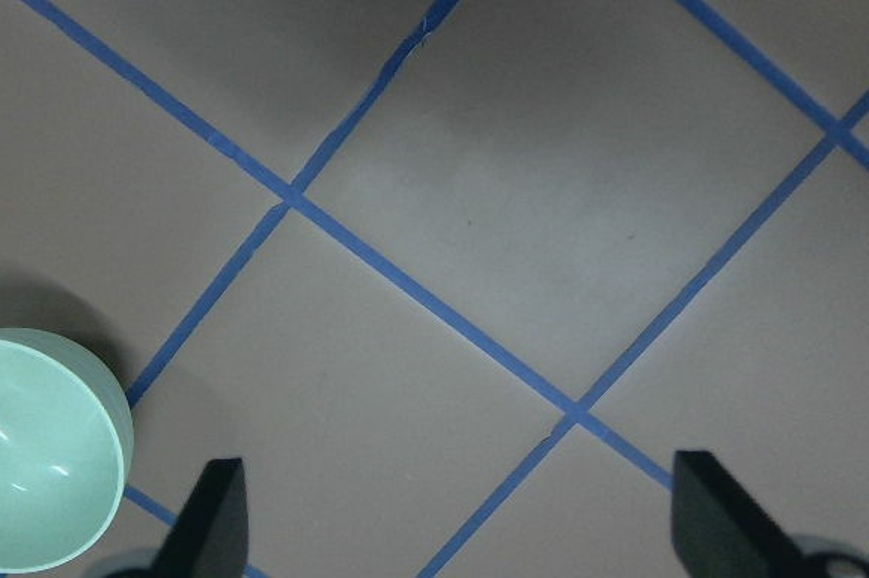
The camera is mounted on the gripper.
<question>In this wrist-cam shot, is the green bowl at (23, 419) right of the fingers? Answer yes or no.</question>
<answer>no</answer>
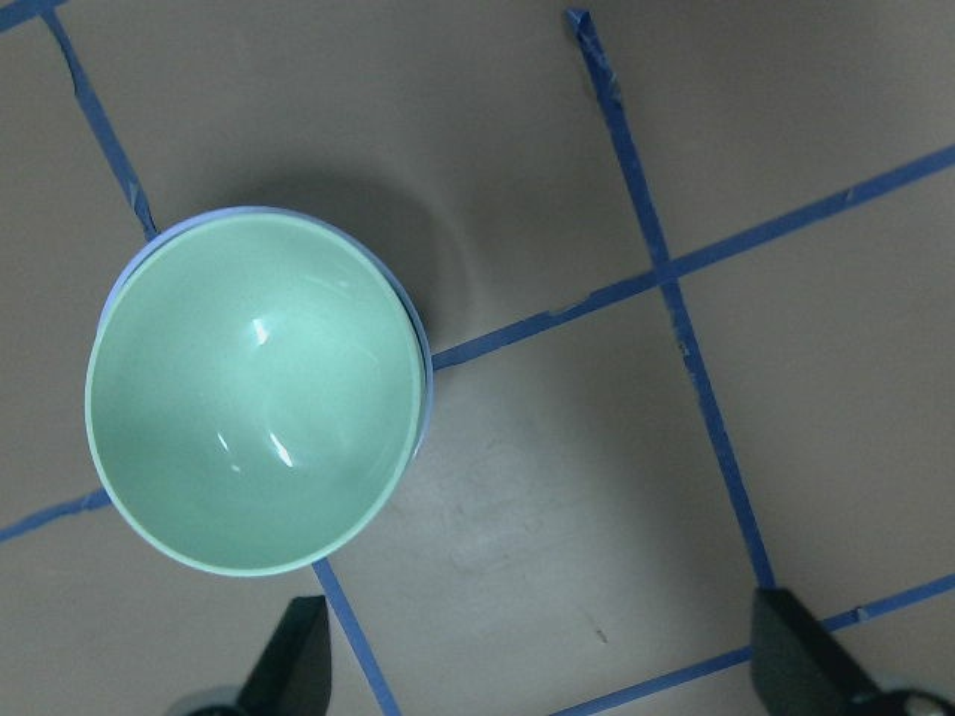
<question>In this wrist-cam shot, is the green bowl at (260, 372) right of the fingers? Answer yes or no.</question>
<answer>no</answer>
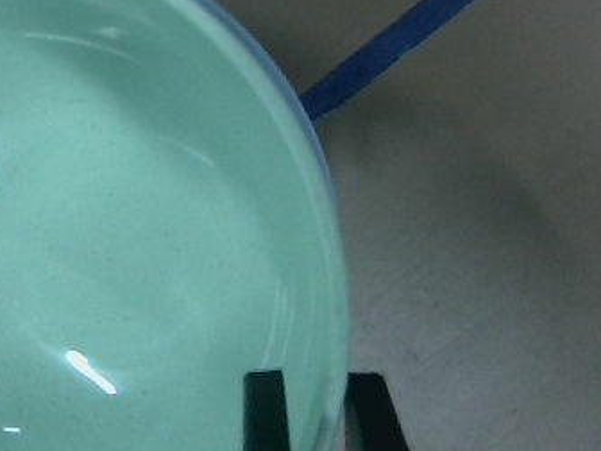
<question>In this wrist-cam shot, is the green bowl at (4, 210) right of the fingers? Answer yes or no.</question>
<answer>no</answer>
